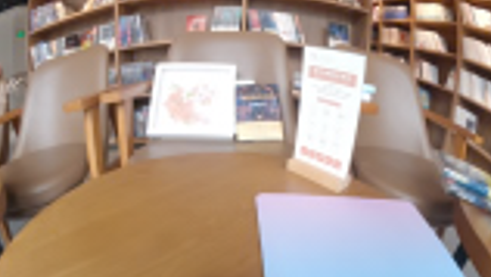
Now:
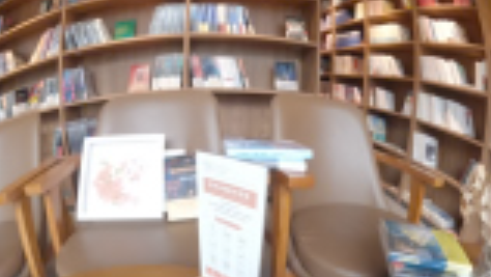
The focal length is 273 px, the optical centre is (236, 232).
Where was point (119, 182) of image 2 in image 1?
[190, 104]
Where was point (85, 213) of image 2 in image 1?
[155, 129]
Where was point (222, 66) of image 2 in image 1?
[278, 21]
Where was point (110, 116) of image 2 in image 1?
[181, 47]
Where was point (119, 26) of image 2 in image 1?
out of view
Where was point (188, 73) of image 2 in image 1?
[246, 24]
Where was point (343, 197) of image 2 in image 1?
[395, 143]
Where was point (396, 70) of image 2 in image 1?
[440, 45]
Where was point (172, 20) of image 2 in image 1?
out of view
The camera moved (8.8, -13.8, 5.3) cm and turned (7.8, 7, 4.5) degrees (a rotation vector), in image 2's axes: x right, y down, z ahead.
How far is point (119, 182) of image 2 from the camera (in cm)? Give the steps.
Same point in image 1: (190, 104)
Lens distortion: too large to triangulate
Estimated depth ~ 80.8 cm
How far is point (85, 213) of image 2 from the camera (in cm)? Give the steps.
Same point in image 1: (155, 129)
Lens distortion: too large to triangulate
Estimated depth ~ 77.3 cm
